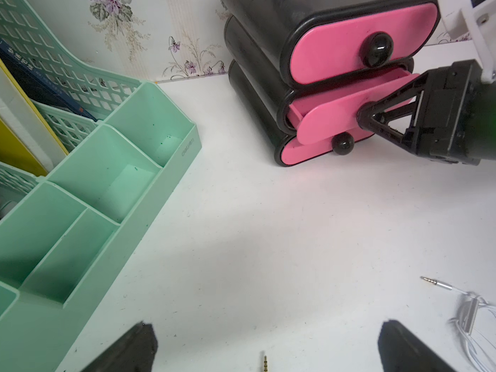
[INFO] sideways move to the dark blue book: 28.4 cm left
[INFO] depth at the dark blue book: 30.0 cm
